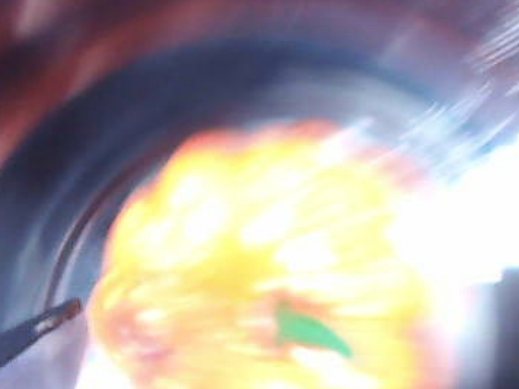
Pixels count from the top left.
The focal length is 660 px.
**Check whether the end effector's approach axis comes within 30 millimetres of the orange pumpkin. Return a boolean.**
True

